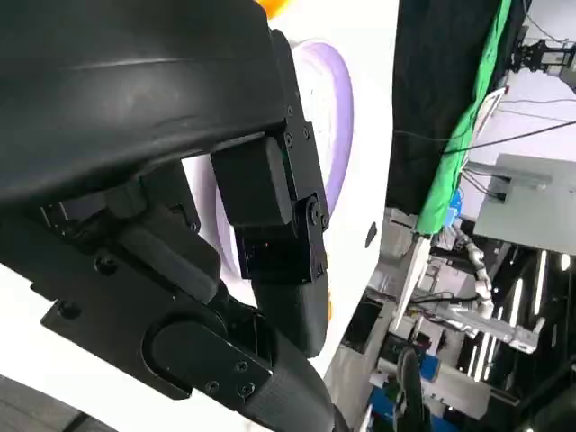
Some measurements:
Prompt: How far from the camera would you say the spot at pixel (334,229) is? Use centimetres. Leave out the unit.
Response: 49.5

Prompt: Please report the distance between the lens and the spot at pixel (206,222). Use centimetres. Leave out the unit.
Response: 24.0

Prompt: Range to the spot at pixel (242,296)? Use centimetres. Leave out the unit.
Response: 31.5

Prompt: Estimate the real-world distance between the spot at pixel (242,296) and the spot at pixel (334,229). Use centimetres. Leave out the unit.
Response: 21.4

